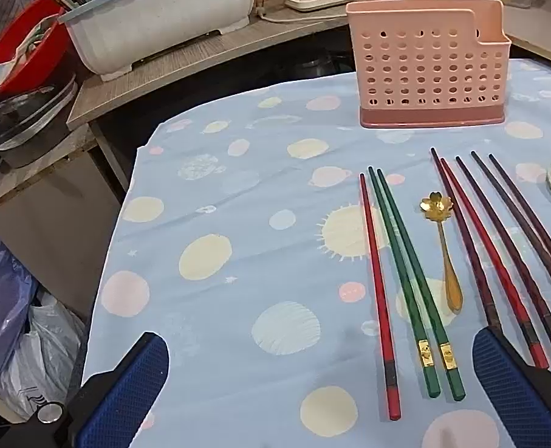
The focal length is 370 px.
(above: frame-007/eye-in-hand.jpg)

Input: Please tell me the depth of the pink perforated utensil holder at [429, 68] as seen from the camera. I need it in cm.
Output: roughly 35.9 centimetres
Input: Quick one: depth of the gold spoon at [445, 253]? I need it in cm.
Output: roughly 27.5 centimetres
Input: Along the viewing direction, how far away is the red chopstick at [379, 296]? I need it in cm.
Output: roughly 26.1 centimetres
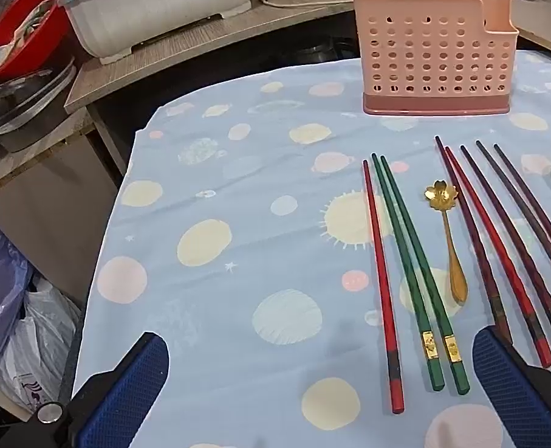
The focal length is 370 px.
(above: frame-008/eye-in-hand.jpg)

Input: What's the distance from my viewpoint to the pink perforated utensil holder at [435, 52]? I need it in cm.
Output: roughly 34.6 centimetres
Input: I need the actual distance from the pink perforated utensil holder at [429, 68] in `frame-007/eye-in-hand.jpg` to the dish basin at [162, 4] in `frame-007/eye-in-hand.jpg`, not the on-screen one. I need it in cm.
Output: roughly 52.2 centimetres
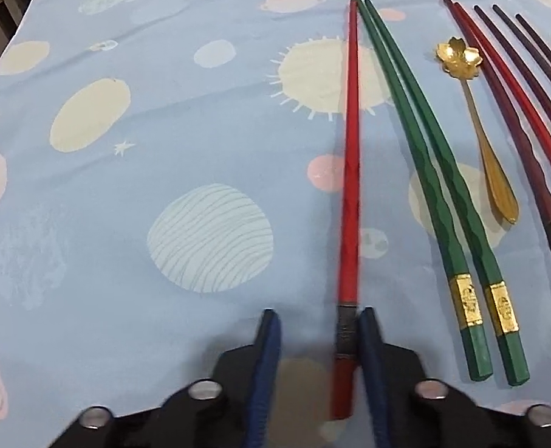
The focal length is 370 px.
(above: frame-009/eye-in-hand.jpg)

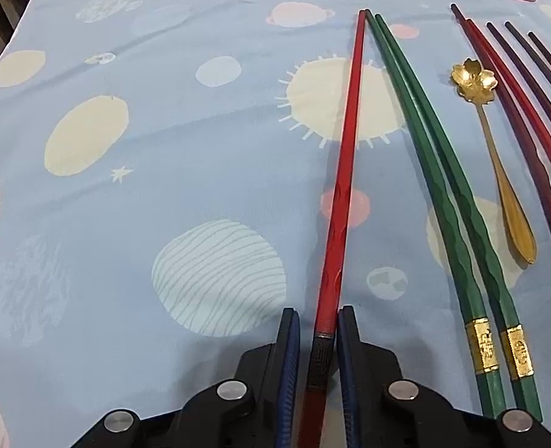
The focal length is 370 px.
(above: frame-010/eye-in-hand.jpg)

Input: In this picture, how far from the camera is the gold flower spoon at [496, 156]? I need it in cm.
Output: roughly 15.4 centimetres
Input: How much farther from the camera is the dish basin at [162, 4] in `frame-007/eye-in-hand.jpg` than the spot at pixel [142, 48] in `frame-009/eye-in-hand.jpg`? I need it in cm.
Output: 39.5 centimetres
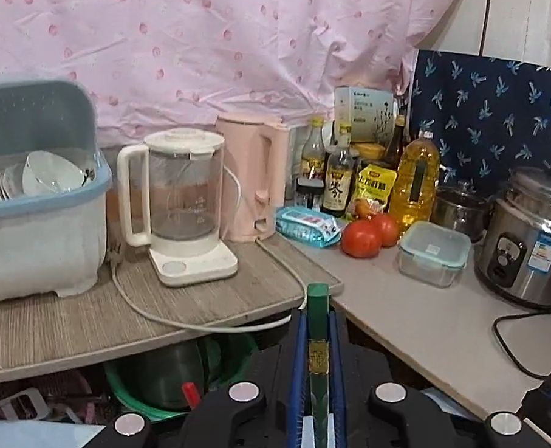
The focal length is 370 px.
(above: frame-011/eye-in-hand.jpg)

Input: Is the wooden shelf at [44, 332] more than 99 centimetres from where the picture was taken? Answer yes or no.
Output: no
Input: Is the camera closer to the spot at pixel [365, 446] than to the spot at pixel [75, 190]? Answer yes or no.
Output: yes
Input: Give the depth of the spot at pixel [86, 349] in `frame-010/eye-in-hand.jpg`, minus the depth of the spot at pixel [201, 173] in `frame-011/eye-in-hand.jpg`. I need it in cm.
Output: -46.5 centimetres
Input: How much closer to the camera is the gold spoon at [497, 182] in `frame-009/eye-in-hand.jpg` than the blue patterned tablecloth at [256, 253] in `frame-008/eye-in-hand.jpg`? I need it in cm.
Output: 16.2 centimetres
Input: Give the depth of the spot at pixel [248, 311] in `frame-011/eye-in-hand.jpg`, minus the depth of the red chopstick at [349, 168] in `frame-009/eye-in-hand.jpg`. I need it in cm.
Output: 39.7 centimetres
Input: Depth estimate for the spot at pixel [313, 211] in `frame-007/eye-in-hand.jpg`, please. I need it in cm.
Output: roughly 34.6 centimetres
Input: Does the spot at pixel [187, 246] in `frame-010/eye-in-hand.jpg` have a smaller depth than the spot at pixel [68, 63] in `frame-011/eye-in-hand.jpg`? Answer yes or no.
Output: yes
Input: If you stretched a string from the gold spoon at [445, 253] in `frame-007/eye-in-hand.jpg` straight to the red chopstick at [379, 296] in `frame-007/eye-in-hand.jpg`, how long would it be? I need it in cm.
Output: roughly 6.7 centimetres
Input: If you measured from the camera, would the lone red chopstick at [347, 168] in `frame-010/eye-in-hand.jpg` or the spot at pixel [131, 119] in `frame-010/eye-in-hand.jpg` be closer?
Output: the lone red chopstick at [347, 168] in `frame-010/eye-in-hand.jpg`
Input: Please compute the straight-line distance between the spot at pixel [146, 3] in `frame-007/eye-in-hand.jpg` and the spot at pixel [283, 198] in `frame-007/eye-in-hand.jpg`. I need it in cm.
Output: roughly 51.7 centimetres
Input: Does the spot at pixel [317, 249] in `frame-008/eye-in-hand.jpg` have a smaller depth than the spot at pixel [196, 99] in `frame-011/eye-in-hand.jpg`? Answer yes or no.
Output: yes
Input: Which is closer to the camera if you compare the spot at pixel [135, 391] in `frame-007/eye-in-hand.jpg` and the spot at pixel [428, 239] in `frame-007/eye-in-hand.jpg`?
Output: the spot at pixel [135, 391] in `frame-007/eye-in-hand.jpg`
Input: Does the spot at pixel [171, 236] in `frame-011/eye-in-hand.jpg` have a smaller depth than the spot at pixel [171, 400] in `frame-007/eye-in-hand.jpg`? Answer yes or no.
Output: no
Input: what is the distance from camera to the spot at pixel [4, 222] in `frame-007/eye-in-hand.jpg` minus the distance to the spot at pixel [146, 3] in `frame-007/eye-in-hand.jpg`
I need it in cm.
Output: roughly 10.5 centimetres
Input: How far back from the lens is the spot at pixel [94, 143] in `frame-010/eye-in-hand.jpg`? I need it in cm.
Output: roughly 17.2 centimetres
